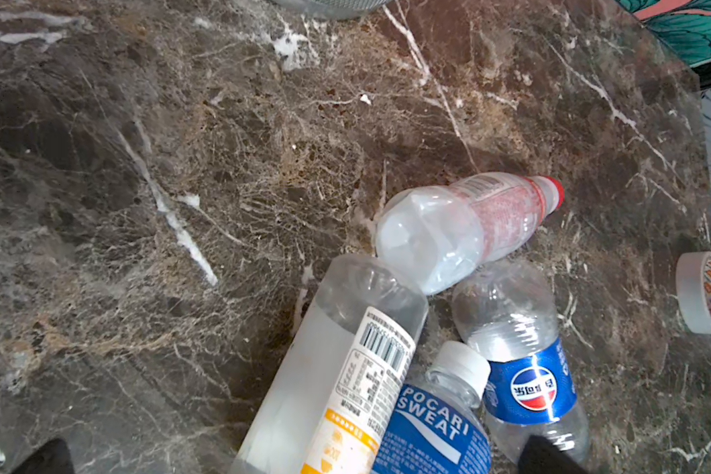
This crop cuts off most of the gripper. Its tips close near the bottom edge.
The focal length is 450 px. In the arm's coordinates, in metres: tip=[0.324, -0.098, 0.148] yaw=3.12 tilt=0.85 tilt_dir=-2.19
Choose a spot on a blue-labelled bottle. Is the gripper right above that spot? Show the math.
Blue-labelled bottle: at (503, 302)
Spot straight below the gripper: (126, 379)
Error right in the picture ≈ 0.214 m
Error up in the picture ≈ 0.031 m
Picture right, in the arm's axes = (cos(yaw), sin(yaw)) = (cos(3.12), sin(3.12)) = (-1.000, 0.022)
Picture up, in the arm's axes = (-sin(yaw), cos(yaw)) = (-0.022, -1.000)
Move = error right * picture right + error up * picture up = 0.214 * (-1.000, 0.022) + 0.031 * (-0.022, -1.000) = (-0.215, -0.026) m
Target = tip + move = (0.324, -0.098) + (-0.215, -0.026) = (0.109, -0.124) m
Length of the move = sqrt((-0.215)^2 + (-0.026)^2) = 0.217 m
Lined up (within 0.02 m)? 0.217 >= 0.02, so no
